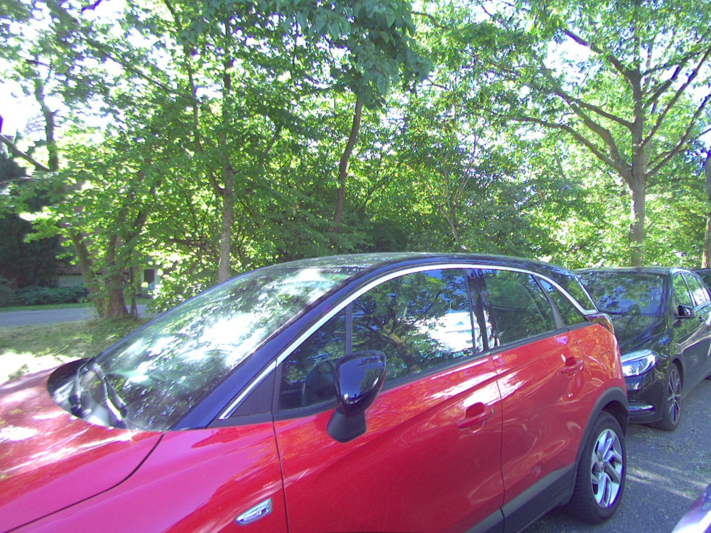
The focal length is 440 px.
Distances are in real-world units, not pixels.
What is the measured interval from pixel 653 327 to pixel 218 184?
5406 mm

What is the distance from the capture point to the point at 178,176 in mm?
9356

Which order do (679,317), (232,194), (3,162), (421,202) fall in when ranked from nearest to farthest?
(679,317) < (232,194) < (421,202) < (3,162)

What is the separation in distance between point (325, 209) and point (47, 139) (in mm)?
6563

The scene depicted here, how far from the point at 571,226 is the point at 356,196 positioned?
241 inches

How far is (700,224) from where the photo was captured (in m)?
28.0

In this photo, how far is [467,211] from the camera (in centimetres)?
841

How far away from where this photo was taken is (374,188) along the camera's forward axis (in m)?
12.4

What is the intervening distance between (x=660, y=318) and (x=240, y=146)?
4754mm

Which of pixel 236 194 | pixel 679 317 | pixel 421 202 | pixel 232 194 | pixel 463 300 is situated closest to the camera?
pixel 463 300

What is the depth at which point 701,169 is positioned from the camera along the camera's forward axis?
77.8ft

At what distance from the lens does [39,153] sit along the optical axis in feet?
36.6

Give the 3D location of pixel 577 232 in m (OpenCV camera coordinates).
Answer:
(6.26, -0.93, 12.16)

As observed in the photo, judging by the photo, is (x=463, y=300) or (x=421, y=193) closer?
(x=463, y=300)

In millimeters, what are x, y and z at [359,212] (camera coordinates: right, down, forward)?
(116, -1316, 11050)

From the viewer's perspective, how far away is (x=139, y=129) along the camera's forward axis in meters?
4.00

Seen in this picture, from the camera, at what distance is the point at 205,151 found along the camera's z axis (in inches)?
192

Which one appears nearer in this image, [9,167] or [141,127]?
[141,127]

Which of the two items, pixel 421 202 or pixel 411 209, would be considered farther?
pixel 421 202

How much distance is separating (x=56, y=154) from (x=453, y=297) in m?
10.4

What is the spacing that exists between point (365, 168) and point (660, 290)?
823 centimetres

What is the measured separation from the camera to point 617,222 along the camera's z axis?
1324cm

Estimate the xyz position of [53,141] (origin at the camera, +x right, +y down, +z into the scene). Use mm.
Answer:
(-6739, -2694, 10106)
